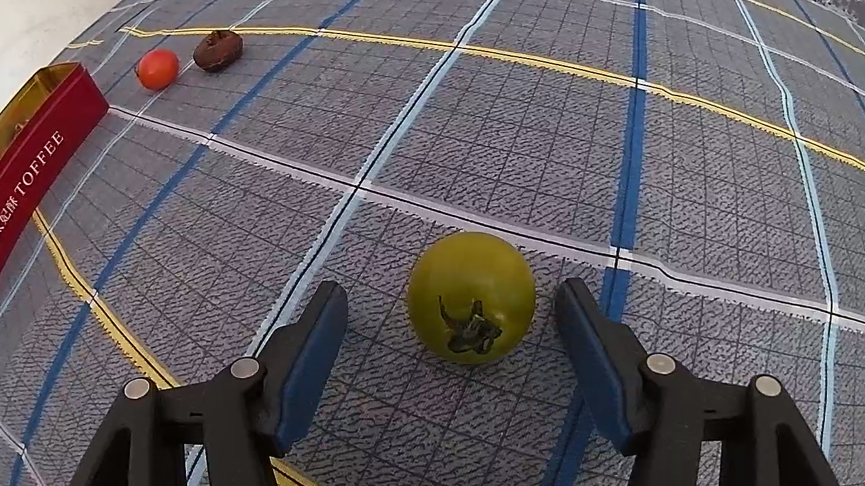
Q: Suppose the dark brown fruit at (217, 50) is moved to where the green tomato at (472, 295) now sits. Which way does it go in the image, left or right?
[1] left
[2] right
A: [2] right
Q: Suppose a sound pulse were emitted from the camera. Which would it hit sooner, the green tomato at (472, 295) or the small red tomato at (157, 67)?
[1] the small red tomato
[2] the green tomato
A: [2] the green tomato
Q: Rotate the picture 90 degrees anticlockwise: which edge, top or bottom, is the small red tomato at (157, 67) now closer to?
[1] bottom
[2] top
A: [1] bottom
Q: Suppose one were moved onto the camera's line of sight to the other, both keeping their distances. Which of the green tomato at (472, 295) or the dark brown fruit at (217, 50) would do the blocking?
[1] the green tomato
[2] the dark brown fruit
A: [1] the green tomato
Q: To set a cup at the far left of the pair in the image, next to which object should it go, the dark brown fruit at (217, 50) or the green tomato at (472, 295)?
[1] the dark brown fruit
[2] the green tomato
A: [1] the dark brown fruit
